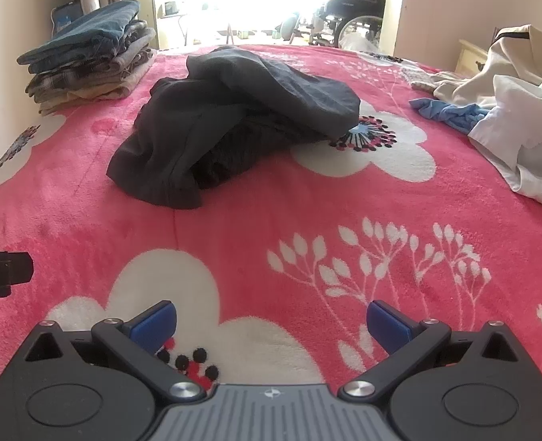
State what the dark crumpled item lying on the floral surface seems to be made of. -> It seems to be made of soft woven or knitted fabric.
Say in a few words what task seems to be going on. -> Folding and stacking laundry.
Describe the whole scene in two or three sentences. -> A rumpled dark garment lies on a red surface printed with large pale flowers and leafy sprigs. A stack of folded clothes sits at the upper left, and loose white, beige and blue fabric lies at the upper right. Black gripper parts with blue tips show along the bottom edge, and part of a large spoked wheel is visible in the background.
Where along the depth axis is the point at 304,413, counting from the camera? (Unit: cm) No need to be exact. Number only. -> 5
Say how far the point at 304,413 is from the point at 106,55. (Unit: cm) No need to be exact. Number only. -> 58
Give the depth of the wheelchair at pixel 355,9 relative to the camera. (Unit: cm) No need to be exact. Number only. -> 141
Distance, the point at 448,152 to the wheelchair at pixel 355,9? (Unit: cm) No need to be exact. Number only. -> 159
